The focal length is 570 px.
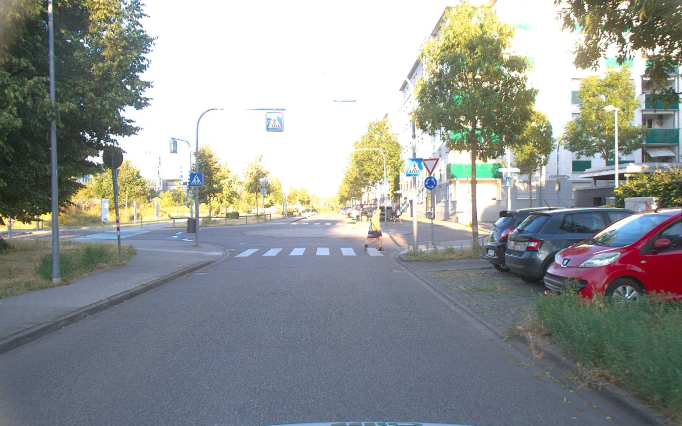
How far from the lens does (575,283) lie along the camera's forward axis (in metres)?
8.20

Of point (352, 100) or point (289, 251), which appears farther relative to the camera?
point (289, 251)

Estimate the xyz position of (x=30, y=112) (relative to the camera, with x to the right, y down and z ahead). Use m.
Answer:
(-6.21, -1.83, 11.27)

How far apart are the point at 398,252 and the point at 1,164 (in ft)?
45.5

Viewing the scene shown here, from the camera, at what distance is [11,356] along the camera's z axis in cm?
667

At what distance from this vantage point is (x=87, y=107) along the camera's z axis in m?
12.9

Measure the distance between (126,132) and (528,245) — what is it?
33.0ft

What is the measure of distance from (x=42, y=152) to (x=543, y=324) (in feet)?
36.7

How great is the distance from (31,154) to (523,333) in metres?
10.4

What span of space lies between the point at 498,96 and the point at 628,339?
49.4 ft

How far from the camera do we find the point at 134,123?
14.7m

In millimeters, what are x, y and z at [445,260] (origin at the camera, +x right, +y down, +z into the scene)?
(3006, 1480, 17330)

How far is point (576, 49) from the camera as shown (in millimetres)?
7153

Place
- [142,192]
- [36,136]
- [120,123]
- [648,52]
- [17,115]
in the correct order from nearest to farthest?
[648,52]
[17,115]
[36,136]
[120,123]
[142,192]

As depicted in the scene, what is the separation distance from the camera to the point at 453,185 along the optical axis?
163ft

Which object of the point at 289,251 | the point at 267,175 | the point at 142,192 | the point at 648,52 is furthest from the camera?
the point at 142,192

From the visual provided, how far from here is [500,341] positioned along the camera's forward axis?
6952 millimetres

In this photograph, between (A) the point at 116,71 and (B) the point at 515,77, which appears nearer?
(A) the point at 116,71

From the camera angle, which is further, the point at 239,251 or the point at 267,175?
the point at 267,175

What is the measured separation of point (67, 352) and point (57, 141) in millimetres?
8096

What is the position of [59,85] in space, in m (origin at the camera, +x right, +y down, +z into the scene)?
(-6.37, -2.63, 12.71)

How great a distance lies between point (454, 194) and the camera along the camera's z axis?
4980cm

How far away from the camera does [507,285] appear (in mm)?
11604
